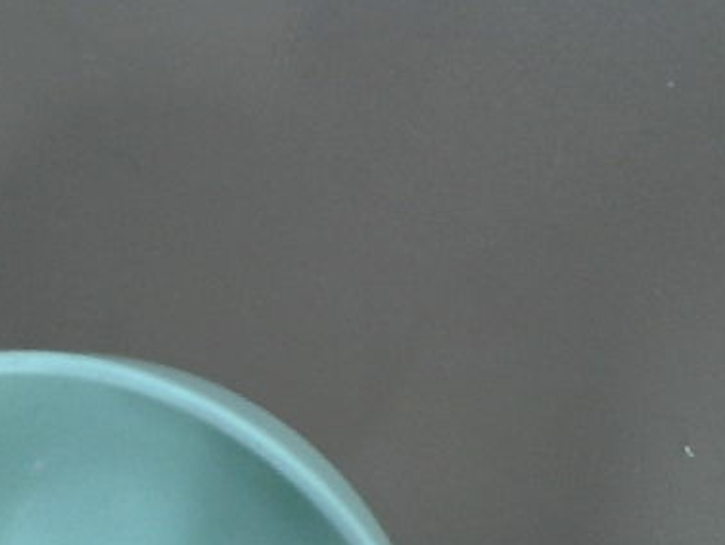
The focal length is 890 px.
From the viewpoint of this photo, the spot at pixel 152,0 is 0.236 m away.
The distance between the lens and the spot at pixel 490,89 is 0.224 m.
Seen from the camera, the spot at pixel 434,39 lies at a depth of 0.225 m.
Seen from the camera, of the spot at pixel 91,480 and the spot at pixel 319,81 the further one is the spot at pixel 319,81.
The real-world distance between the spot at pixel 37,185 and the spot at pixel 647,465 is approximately 0.179 m.
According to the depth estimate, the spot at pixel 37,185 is 0.246 m from the camera.
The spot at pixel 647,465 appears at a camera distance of 0.225 m.
